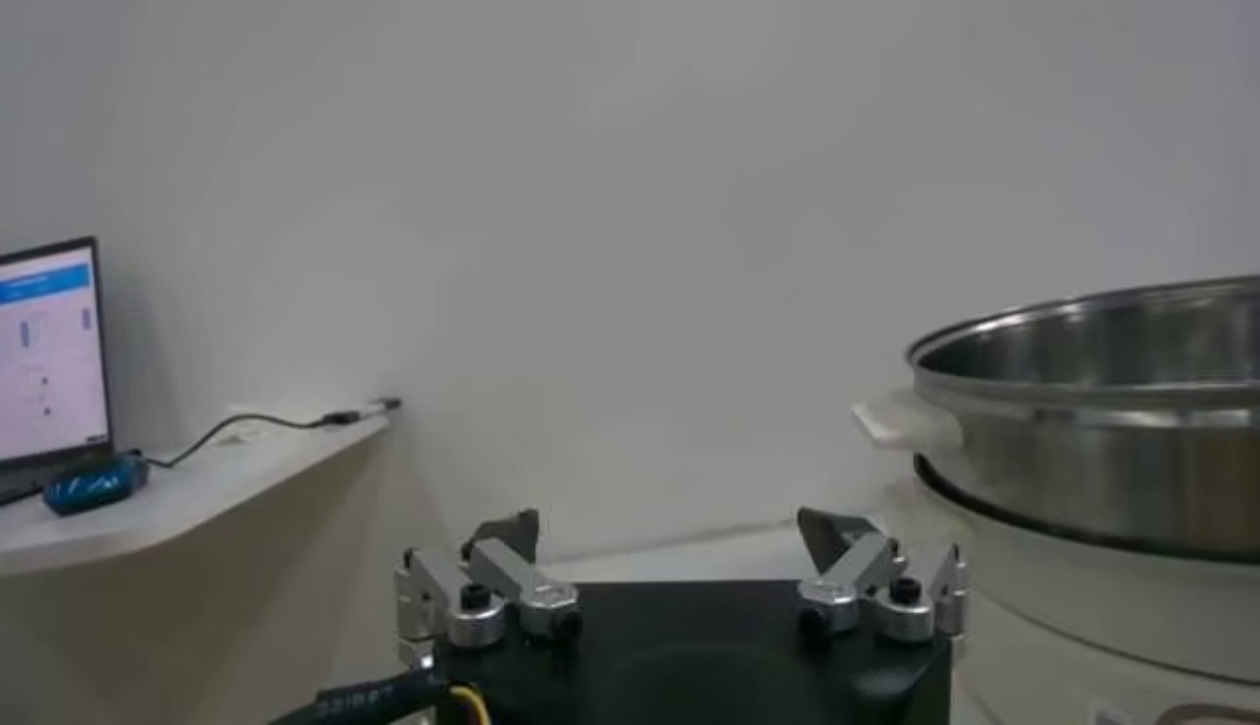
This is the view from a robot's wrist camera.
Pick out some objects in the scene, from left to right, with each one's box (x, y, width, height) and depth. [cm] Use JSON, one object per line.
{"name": "laptop", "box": [0, 238, 114, 266], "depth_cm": 69.0}
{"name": "blue computer mouse", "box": [41, 453, 107, 63], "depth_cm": 49.1}
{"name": "black usb cable", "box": [144, 398, 258, 71], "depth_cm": 70.5}
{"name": "stainless steel steamer pot", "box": [854, 276, 406, 285], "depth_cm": 26.2}

